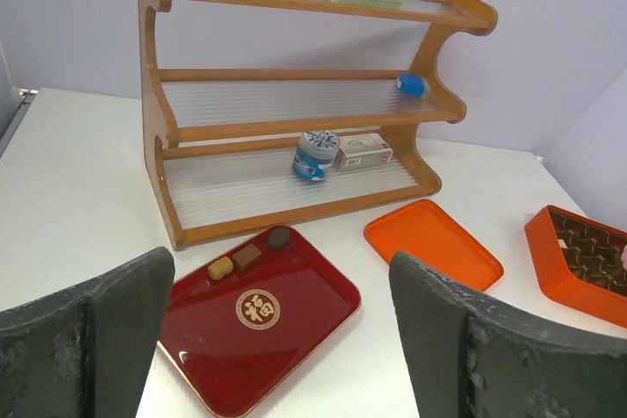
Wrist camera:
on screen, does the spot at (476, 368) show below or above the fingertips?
below

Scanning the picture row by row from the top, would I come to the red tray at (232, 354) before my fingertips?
no

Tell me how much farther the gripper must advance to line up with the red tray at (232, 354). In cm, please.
6.0 centimetres

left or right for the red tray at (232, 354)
left

